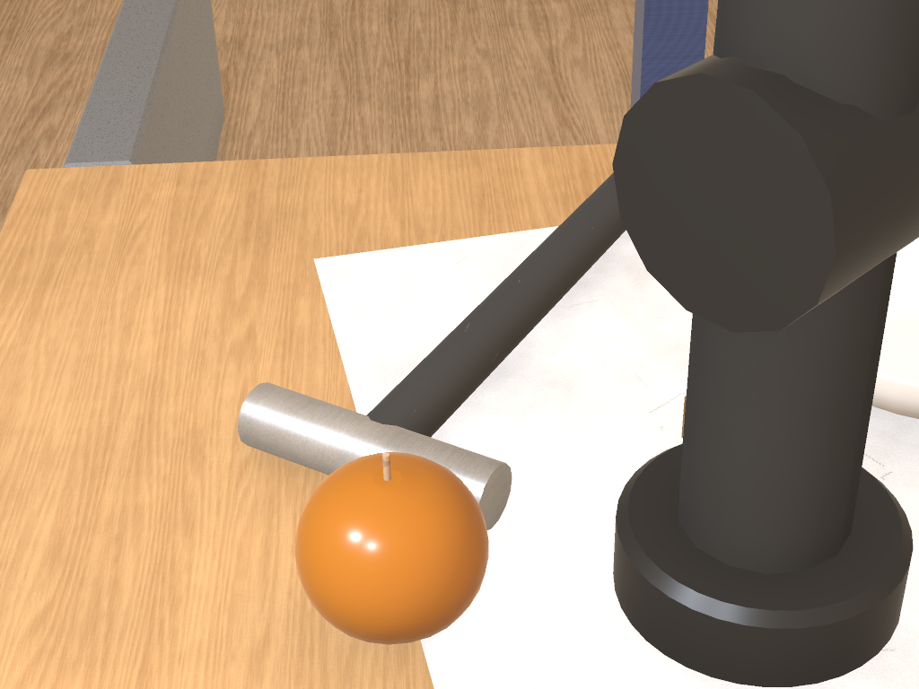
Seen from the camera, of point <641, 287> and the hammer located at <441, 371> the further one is point <641, 287>.
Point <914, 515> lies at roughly 0.57 m from the camera.
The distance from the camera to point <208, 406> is 0.64 m.
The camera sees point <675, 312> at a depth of 0.69 m.
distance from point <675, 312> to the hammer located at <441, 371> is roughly 0.13 m
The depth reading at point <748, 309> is 0.43 m.
